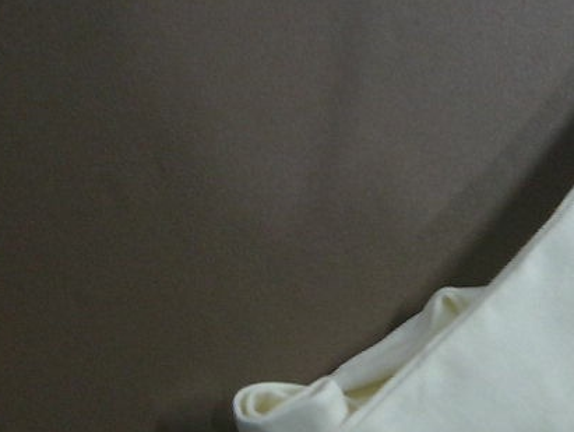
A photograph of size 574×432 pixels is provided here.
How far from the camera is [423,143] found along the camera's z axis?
0.583 ft

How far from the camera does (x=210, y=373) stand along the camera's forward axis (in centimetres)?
17.4

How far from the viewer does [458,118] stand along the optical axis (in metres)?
0.178

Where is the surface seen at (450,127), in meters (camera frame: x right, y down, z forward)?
(0.045, -0.024, 0.178)

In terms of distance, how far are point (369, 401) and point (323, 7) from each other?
10.5cm

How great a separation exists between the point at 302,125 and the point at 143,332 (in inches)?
2.73

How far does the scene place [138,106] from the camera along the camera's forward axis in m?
0.172

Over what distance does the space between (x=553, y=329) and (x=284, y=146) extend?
0.283 feet

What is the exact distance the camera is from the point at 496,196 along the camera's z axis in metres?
0.179

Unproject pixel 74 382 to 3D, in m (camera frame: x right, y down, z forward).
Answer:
(-0.055, 0.043, 0.172)

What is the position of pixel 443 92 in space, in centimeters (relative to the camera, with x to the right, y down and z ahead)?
(4.3, -3.4, 17.8)

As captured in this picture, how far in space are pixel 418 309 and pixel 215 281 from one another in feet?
0.184

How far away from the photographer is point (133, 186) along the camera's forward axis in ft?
0.566

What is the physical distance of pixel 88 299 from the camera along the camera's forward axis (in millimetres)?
172

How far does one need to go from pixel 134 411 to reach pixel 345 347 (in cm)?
5.8

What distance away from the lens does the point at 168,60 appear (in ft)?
0.567

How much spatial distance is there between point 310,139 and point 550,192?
0.230 feet

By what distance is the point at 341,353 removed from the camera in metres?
0.177
